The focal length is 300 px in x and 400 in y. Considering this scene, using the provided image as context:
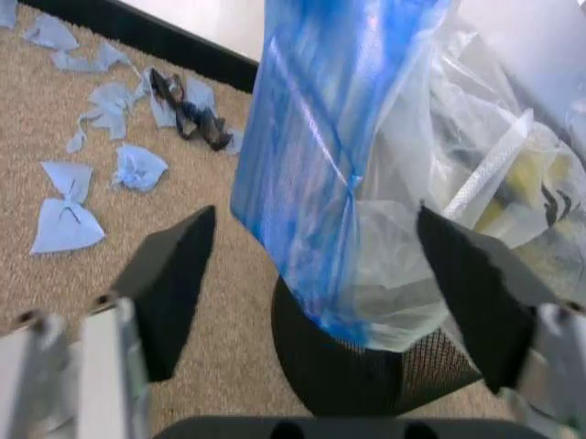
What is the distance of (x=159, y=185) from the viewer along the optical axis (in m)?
0.388

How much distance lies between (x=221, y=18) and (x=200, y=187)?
8.93 inches

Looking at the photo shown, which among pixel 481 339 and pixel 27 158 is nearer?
pixel 481 339

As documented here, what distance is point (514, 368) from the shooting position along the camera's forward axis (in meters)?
0.083

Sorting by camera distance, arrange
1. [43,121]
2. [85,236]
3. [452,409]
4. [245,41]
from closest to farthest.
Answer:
[85,236]
[43,121]
[452,409]
[245,41]

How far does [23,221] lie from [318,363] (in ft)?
1.063

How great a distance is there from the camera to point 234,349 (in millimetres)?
332

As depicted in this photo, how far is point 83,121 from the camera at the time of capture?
1.255 ft

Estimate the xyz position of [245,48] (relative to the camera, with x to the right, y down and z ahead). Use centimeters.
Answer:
(-8.1, -22.7, 52.5)

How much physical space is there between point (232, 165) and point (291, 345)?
9.11 inches

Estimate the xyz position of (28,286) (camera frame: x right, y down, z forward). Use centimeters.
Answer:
(-24.4, 4.7, 27.3)

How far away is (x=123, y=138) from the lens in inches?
15.56

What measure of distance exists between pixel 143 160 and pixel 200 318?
0.587ft

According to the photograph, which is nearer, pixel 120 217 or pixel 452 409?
pixel 120 217

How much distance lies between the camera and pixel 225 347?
0.329 meters

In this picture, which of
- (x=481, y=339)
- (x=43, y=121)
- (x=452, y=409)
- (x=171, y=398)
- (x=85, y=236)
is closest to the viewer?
(x=481, y=339)

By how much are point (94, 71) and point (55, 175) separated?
0.515ft

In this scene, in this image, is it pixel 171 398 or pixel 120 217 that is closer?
pixel 171 398

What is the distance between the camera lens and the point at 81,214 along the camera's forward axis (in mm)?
322

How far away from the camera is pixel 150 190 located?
378 mm

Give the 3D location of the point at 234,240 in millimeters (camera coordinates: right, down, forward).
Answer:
(-76, 21, 400)

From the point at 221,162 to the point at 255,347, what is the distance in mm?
219

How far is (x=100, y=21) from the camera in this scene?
1.488ft
